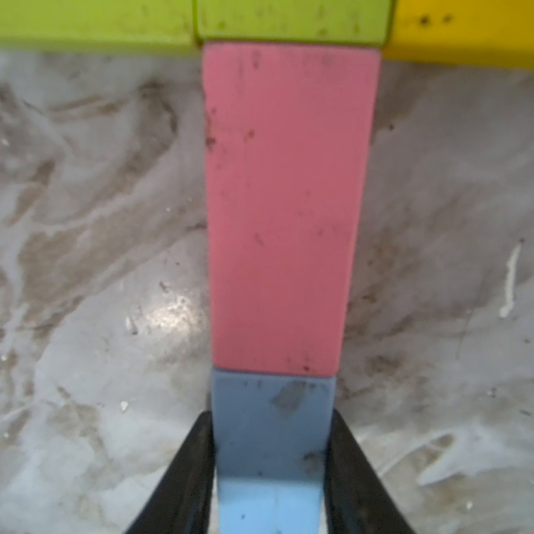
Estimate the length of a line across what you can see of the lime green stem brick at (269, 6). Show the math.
Actual size: about 3.0 cm
Edge pixels: (194, 6), (392, 6)
Apparent size = 392 - 194 = 198 px
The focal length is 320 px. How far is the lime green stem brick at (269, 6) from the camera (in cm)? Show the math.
Distance from the camera = focal length * actual size / apparent size = 320 * 3.0 / 198 = 4.8 cm
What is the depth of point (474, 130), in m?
0.066
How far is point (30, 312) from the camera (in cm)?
8.7
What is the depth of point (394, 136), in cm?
6.7
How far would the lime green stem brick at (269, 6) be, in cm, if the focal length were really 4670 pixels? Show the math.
Distance from the camera = focal length * actual size / apparent size = 4670 * 3.0 / 198 = 70.8 cm
